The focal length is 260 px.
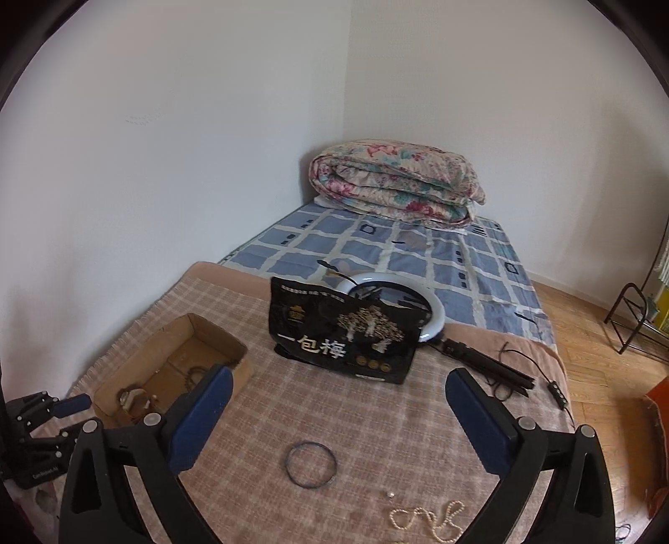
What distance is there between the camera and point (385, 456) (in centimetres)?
30.3

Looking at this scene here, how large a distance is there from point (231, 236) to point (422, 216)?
0.752 m

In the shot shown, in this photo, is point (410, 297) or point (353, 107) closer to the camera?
point (410, 297)

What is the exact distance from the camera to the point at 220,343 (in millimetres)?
410

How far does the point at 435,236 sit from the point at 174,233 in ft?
2.980

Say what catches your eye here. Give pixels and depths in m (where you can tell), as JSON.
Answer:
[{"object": "pearl necklace", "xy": [419, 510]}, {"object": "ring light", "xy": [435, 309]}, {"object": "tiny loose pearl", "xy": [391, 494], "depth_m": 0.254}, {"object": "black snack bag", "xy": [346, 334], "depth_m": 0.388}, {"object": "bangle", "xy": [311, 464]}]

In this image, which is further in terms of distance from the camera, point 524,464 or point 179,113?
point 179,113

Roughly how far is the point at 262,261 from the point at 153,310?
34.2 centimetres

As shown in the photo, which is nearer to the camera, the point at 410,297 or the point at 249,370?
the point at 249,370

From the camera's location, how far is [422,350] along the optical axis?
1.539 ft

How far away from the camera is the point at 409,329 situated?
357mm

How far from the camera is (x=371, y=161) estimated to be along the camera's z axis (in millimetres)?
920

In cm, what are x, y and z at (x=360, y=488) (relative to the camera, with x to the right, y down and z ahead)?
(3.1, 25.9, 26.3)

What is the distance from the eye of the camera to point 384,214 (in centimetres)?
105.8

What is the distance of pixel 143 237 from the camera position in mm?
443

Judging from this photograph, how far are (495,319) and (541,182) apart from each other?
115.6 cm

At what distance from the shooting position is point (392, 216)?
41.47 inches

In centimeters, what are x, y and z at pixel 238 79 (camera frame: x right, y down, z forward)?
(-27.9, -59.7, 50.2)
